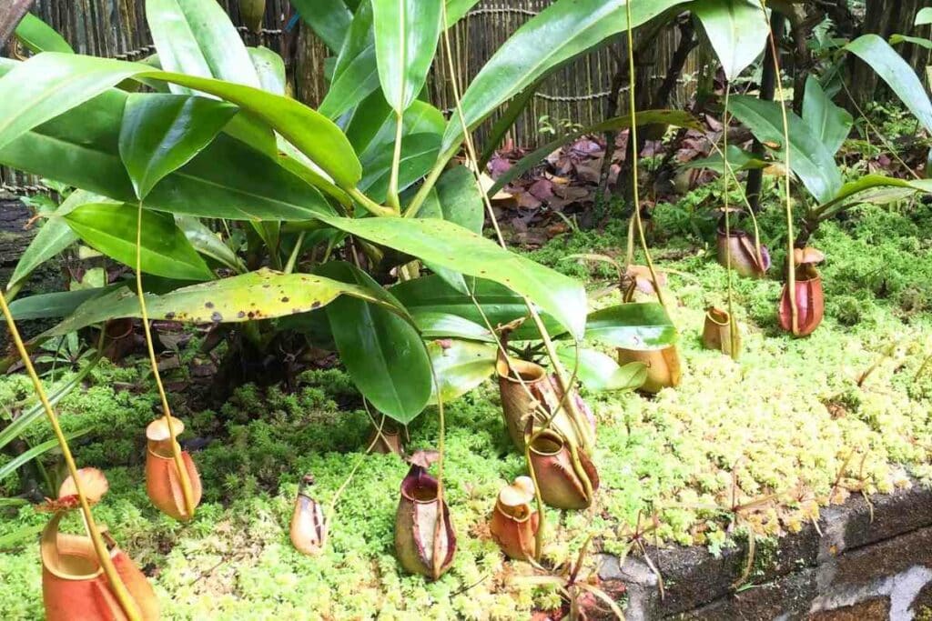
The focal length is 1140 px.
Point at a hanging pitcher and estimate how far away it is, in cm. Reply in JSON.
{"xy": [423, 526], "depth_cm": 106.1}
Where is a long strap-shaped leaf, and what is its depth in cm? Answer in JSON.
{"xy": [217, 300], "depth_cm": 102.9}
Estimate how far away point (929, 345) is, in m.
1.44
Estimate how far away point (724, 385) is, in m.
1.36
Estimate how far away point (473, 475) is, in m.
1.20
